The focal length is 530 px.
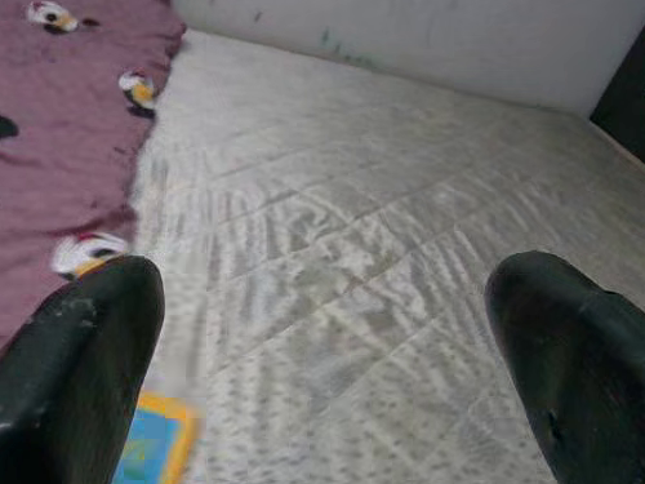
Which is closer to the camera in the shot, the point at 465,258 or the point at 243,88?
the point at 465,258

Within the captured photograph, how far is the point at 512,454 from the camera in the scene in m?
0.511

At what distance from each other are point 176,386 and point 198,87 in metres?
0.707

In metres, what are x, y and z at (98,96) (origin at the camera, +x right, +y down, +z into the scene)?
(-0.359, -0.233, 0.820)

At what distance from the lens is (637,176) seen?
4.286 ft

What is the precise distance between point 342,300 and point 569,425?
55.3 cm

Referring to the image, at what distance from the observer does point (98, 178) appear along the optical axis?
2.125 feet

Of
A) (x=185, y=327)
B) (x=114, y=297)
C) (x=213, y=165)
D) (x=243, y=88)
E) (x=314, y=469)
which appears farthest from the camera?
(x=243, y=88)

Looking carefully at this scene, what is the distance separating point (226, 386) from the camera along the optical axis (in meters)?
0.483

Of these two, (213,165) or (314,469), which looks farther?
(213,165)

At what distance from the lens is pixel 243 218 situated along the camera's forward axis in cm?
70.9

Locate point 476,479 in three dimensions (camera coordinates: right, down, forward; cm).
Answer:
(13.9, 21.6, 47.7)

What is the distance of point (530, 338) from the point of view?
8.9 cm

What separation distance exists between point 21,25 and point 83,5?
0.500 ft

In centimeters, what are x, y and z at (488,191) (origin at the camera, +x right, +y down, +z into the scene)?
(30.8, -9.3, 99.9)

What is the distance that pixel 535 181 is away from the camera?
3.623 feet

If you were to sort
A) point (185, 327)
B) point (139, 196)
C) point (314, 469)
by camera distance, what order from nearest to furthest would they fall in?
point (314, 469)
point (185, 327)
point (139, 196)

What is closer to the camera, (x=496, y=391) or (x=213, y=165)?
(x=496, y=391)

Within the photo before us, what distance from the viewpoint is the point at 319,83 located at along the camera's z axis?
122.6 cm

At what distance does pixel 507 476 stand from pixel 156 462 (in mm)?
318

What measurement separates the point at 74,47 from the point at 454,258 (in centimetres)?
76.5

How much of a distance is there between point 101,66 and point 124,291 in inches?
36.78

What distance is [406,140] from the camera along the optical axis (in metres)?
1.094
